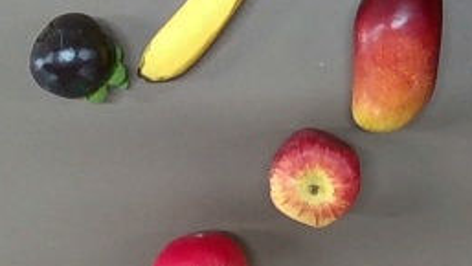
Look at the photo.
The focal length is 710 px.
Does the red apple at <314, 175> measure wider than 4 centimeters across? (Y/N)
Y.
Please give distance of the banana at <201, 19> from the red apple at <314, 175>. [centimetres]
13.9 centimeters.
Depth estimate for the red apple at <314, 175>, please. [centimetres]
50.8 centimeters.
